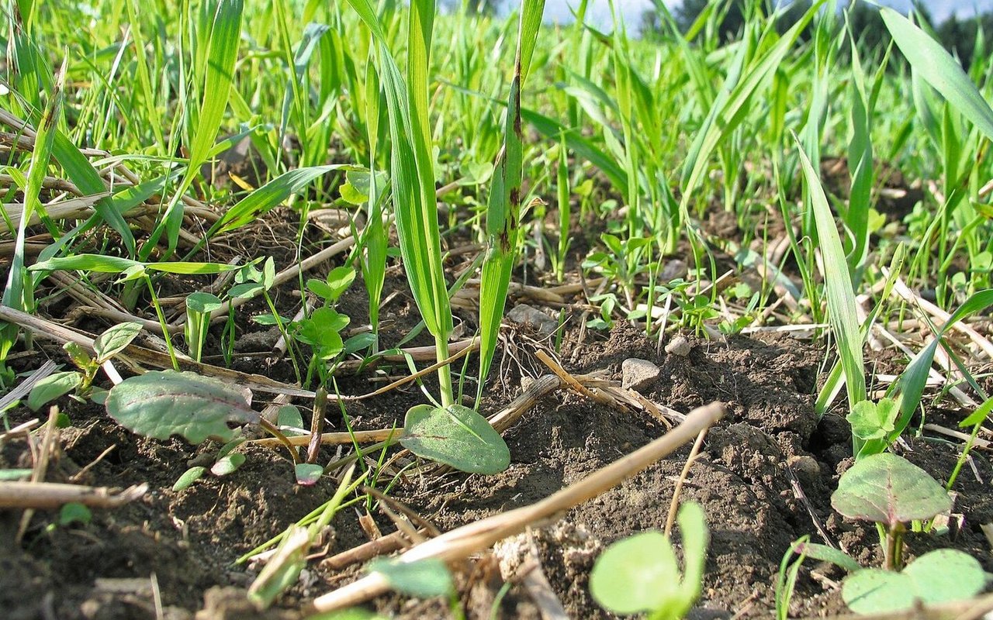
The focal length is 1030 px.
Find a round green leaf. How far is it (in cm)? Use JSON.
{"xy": [179, 406], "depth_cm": 25.4}
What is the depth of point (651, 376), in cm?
33.8
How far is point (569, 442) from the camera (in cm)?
31.2
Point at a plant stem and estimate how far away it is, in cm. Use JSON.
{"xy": [162, 322], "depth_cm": 29.7}
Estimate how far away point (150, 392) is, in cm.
25.4
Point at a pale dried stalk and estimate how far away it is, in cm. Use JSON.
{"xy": [528, 513], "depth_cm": 21.5}
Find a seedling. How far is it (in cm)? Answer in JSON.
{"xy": [890, 498], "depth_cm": 26.0}
